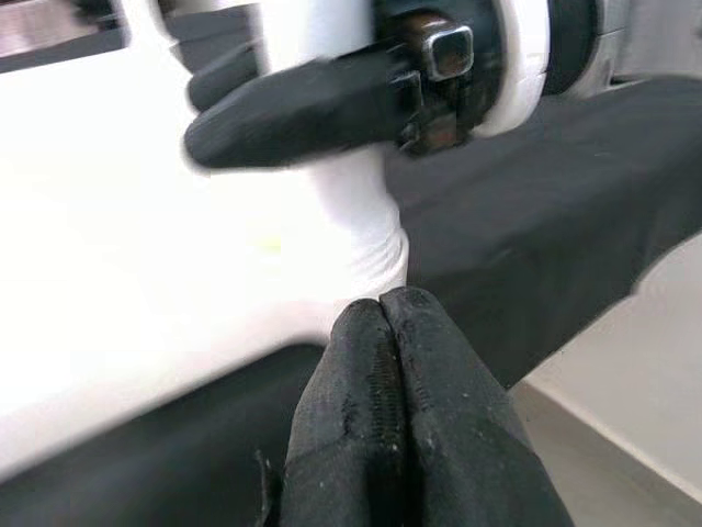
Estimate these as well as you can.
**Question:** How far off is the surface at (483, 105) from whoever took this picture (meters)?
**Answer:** 0.134 meters

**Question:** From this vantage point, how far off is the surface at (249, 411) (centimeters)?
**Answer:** 18.0 centimeters

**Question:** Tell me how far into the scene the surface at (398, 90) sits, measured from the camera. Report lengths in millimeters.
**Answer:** 119 millimeters

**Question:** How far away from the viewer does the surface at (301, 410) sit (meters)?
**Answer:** 0.069 meters

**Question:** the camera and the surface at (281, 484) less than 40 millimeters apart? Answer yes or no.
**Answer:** No

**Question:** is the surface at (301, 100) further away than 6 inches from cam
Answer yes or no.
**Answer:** No

